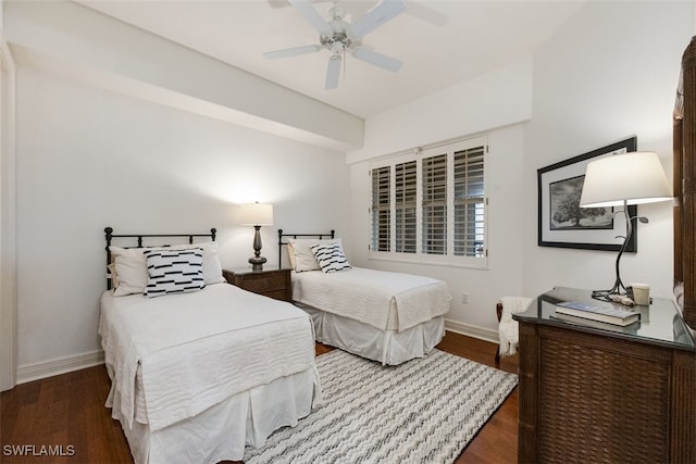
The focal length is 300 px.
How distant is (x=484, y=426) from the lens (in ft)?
6.20

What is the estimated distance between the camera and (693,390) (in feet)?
3.15

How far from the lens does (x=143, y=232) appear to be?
2941mm

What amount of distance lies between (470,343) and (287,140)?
3.42 meters

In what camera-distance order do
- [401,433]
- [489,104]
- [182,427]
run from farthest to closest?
[489,104], [401,433], [182,427]

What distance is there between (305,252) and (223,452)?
2.42 metres

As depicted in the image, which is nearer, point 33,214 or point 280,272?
point 33,214

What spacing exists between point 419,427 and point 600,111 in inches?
98.4

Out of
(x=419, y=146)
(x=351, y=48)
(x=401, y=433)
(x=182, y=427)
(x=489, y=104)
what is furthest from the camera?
(x=419, y=146)

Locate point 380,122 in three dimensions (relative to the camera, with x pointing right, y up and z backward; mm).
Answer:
(472, 1618, -4395)

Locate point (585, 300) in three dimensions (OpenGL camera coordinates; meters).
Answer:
(1.26, -0.36, -1.58)

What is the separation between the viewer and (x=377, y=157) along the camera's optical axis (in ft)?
14.7

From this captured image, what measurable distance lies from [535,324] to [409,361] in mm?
1716

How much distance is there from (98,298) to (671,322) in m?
3.88

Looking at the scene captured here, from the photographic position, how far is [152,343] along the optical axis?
1.46 meters

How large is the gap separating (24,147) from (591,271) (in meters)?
4.46

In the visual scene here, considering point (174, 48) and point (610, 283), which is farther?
point (174, 48)

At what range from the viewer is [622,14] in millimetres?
1953

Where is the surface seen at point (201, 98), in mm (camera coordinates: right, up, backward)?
(-1431, 1309, -2920)

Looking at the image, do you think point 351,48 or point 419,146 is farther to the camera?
point 419,146

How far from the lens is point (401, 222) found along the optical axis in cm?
428

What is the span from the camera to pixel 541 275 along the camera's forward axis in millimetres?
2771

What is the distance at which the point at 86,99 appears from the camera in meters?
2.65
